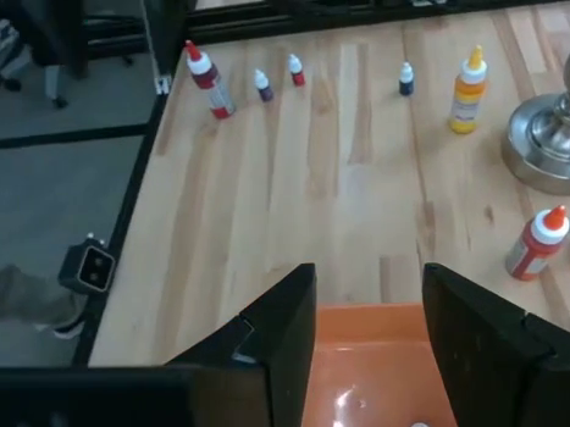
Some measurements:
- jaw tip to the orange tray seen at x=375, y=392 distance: 302 millimetres
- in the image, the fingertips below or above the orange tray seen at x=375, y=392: above
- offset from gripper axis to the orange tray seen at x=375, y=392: 22 millimetres right; 229 millimetres down
